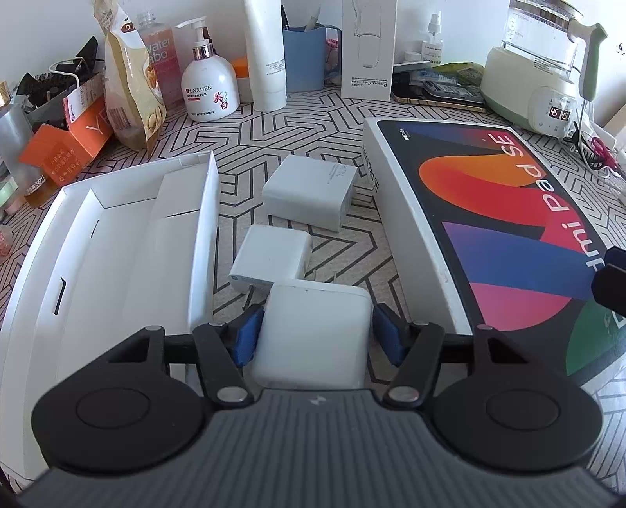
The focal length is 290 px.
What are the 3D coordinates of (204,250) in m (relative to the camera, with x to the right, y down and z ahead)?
(-0.070, 0.005, 0.172)

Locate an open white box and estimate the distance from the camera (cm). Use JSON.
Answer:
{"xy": [117, 242], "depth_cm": 20.8}

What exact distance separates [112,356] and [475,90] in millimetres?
550

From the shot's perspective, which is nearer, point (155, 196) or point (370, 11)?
point (155, 196)

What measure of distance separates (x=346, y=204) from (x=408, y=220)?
5.3 cm

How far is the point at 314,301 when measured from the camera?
0.437 ft

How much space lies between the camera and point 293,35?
1.083 feet

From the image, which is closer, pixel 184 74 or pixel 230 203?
pixel 230 203

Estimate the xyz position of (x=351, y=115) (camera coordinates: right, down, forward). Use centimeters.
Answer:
(4.4, -16.2, 34.7)

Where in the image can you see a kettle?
(540, 67)

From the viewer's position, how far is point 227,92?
0.336 metres

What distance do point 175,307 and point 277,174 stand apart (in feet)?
0.409

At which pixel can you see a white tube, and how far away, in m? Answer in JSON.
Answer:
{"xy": [265, 55], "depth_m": 0.302}

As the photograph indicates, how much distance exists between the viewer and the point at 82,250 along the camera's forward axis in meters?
0.194

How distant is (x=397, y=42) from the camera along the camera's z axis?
1.343 ft

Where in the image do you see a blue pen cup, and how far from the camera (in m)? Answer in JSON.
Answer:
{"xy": [304, 55], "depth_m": 0.357}

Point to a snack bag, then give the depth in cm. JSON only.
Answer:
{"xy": [132, 90], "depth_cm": 23.6}

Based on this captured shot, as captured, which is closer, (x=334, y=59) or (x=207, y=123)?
(x=207, y=123)

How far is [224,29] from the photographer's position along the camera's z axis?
13.95 inches

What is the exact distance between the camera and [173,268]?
155mm

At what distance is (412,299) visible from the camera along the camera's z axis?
166 millimetres

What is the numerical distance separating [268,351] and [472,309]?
0.098 metres

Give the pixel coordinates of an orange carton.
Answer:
[66, 145]
